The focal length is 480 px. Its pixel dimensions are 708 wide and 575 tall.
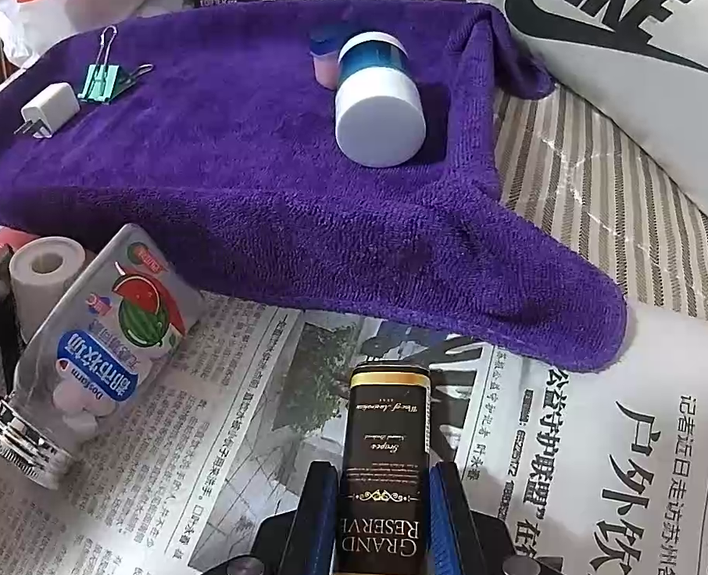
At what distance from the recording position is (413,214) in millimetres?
128

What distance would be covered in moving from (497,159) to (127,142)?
7.44 inches

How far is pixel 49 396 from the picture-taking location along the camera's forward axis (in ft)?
0.38

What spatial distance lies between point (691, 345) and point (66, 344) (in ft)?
0.63

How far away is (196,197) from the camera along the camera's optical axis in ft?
0.46

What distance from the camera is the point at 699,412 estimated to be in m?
0.11

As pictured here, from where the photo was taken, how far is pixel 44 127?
251 mm

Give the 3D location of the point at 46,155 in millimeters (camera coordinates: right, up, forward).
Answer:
(-185, 86, 241)

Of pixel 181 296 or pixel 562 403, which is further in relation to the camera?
pixel 181 296

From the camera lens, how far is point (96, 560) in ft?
0.35

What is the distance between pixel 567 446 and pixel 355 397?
6.1 centimetres

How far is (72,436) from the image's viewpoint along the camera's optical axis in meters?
0.12

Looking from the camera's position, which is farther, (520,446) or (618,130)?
(618,130)

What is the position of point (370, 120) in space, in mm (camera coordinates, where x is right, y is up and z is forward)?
(6, 65, 180)

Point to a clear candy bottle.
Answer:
[108, 341]

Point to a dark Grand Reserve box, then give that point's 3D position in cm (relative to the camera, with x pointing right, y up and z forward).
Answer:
(385, 512), at (0.7, -5.2, 10.2)

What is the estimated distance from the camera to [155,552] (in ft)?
0.36

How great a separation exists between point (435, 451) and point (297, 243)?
71mm

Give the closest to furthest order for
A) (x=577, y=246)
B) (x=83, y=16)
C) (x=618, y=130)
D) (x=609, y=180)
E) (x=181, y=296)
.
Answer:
(x=181, y=296) < (x=577, y=246) < (x=609, y=180) < (x=618, y=130) < (x=83, y=16)
